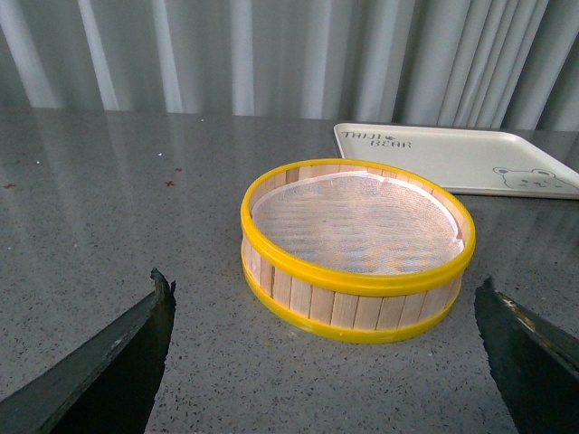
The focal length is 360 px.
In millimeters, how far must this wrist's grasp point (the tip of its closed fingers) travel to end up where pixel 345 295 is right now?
168

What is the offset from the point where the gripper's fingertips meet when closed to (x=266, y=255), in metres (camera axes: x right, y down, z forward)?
(-0.027, 0.005, 0.184)

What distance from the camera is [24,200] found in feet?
1.47

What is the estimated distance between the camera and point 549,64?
73.9cm

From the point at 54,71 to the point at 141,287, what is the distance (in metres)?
0.66

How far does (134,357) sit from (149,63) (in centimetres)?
79.6

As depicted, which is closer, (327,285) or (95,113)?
(327,285)

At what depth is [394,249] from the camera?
0.35 m

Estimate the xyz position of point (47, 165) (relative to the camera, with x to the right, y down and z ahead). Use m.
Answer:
(-0.363, -0.086, 0.538)

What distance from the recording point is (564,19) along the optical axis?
2.288 feet

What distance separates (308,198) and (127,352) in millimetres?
355

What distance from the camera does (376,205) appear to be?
0.41m

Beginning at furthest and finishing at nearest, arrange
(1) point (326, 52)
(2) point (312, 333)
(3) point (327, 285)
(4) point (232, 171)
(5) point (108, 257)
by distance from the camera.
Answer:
(1) point (326, 52), (4) point (232, 171), (5) point (108, 257), (2) point (312, 333), (3) point (327, 285)

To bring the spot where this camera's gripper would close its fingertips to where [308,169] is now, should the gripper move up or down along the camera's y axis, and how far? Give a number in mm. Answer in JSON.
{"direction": "up", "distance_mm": 84}

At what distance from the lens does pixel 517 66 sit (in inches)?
28.56

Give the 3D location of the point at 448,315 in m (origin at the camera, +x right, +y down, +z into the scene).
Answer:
(0.142, 0.083, 0.320)

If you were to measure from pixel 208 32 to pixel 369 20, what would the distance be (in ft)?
1.04

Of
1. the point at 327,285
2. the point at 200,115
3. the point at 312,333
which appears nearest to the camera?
the point at 327,285

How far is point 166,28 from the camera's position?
673 mm

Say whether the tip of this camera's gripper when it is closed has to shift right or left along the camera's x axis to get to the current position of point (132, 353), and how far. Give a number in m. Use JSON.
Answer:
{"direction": "left", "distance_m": 0.042}

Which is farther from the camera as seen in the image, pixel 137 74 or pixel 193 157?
pixel 137 74

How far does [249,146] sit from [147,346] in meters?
0.59

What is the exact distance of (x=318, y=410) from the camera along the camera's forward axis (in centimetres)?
24.1

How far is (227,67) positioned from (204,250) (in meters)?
0.51

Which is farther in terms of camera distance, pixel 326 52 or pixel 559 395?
pixel 326 52

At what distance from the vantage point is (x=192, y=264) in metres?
0.36

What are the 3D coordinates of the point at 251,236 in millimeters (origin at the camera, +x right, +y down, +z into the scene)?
(-32, 12, 303)
